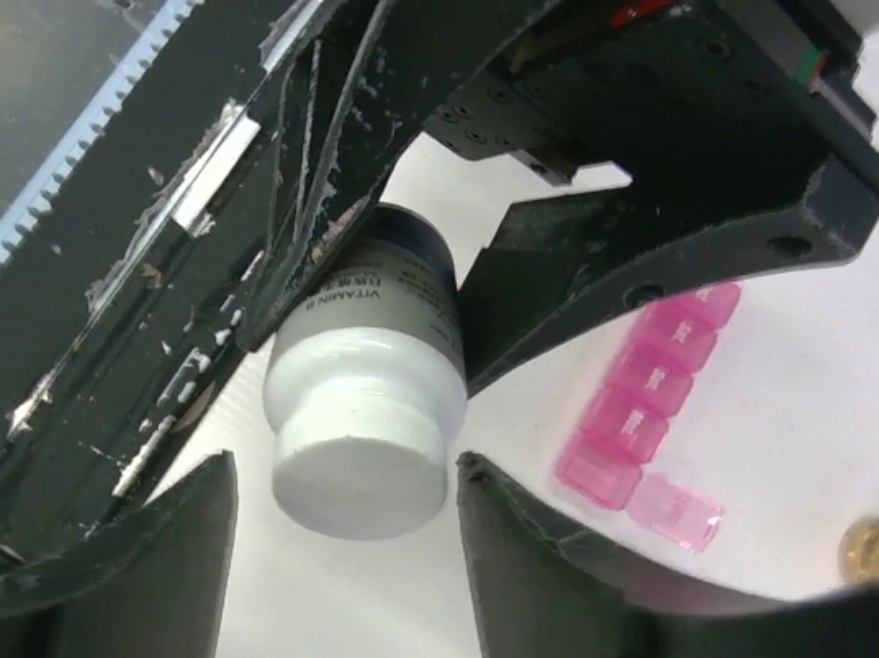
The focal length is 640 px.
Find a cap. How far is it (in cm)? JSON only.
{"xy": [360, 457], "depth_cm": 13.3}
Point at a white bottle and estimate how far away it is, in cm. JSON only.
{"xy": [364, 383], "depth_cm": 14.0}
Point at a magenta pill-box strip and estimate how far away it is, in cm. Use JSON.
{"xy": [622, 429], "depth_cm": 32.8}
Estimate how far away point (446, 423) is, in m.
0.148
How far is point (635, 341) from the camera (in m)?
0.335
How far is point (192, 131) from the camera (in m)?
0.333
